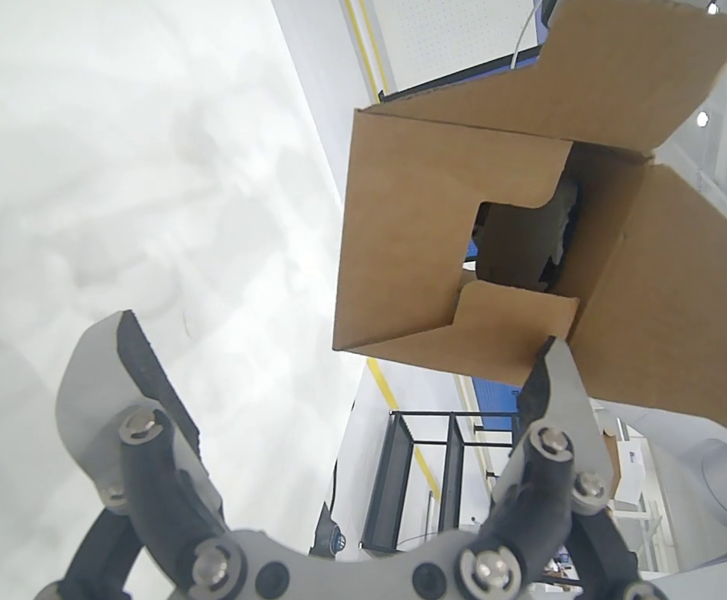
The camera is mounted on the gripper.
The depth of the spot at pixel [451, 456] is 200 cm.
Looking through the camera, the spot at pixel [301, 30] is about 180 cm away.
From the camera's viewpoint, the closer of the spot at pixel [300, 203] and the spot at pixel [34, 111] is the spot at pixel [34, 111].
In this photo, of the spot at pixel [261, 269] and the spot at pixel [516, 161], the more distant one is the spot at pixel [261, 269].
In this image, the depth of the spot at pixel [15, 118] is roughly 18 cm.
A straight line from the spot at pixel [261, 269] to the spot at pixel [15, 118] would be 22 cm long.
